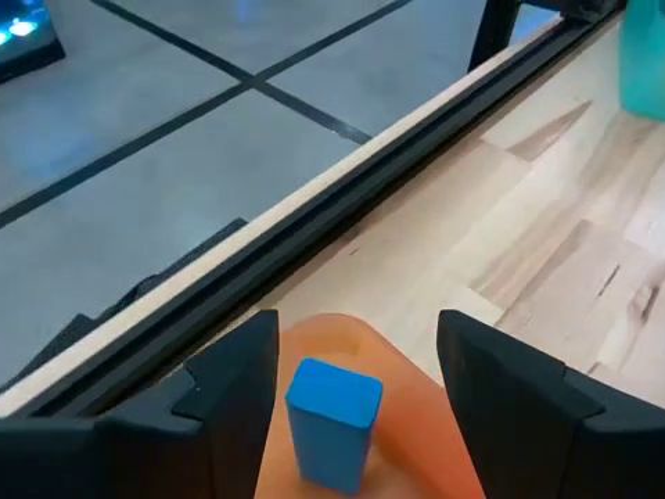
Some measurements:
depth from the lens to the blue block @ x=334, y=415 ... 5 in
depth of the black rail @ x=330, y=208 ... 10 in
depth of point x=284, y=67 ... 81 in
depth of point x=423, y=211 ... 11 in
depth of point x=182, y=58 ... 85 in
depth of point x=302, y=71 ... 80 in
